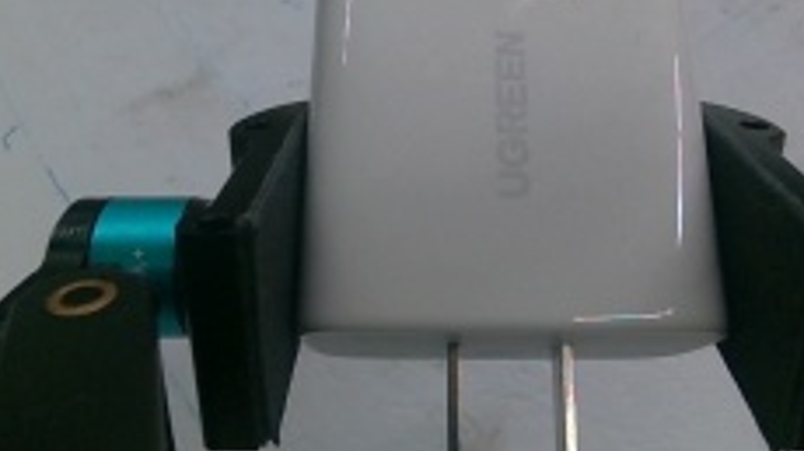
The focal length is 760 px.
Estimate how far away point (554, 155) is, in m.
0.10
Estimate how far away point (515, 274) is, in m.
0.09
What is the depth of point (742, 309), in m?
0.09
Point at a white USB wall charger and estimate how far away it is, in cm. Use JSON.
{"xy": [508, 211], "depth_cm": 9.2}
